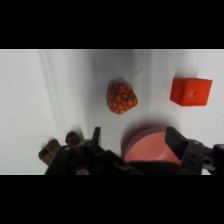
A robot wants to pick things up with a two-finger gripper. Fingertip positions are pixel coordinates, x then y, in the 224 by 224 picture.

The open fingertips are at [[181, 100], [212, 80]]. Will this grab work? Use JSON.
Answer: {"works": false, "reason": "finger_hits_object"}

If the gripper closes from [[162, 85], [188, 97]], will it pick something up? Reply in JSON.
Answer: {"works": false, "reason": "finger_hits_object"}

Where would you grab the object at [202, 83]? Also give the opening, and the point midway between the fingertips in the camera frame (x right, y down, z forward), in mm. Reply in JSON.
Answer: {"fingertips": [[184, 107], [196, 74]], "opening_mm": 78, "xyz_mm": [185, -52, 289]}

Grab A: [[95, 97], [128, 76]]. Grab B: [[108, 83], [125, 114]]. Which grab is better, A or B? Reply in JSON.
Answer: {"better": "B", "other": "slips"}

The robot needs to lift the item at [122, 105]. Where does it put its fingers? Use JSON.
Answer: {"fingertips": [[115, 81], [124, 114]]}

